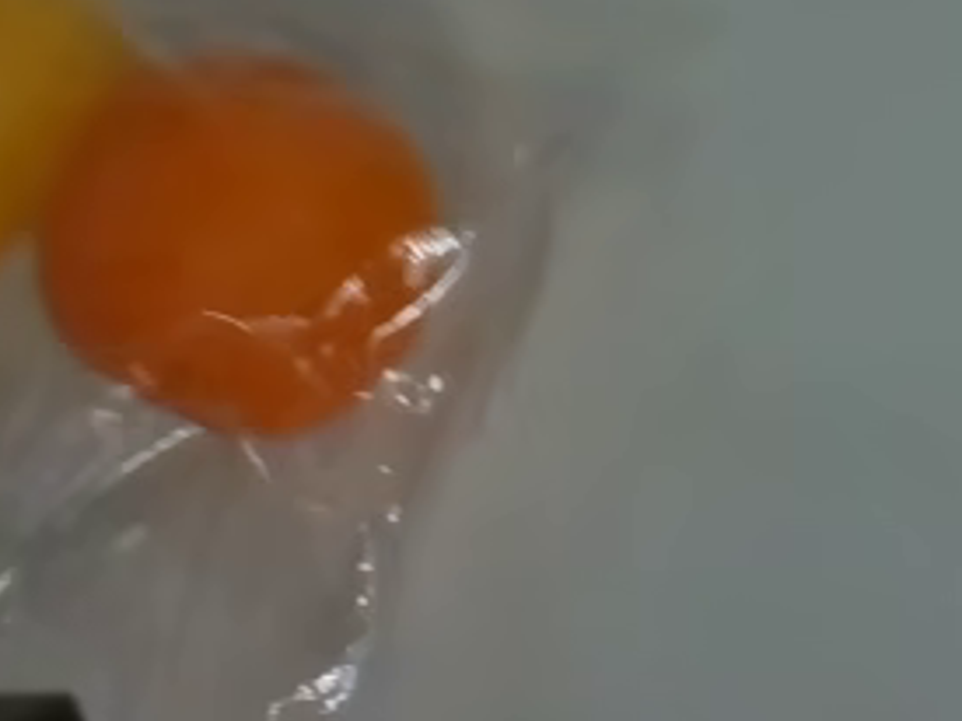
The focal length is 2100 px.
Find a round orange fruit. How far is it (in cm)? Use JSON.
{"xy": [246, 225], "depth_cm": 41.7}
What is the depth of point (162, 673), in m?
0.451
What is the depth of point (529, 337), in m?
0.457
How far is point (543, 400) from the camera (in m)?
0.454
